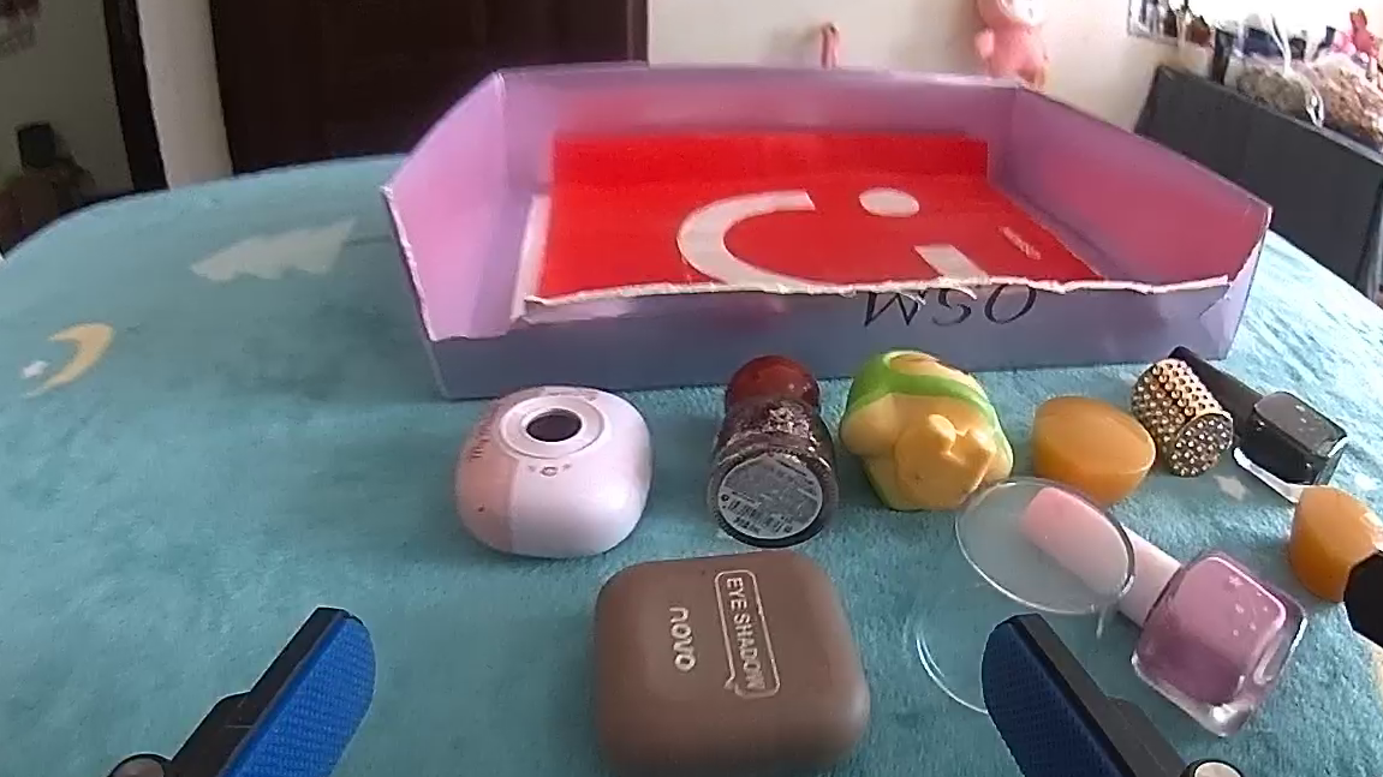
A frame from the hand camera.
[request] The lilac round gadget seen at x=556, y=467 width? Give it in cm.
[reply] 4.5 cm
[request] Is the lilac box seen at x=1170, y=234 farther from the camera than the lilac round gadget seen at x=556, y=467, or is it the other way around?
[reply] the lilac box
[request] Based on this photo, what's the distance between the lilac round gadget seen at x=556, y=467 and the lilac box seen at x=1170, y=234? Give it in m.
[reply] 0.286 m
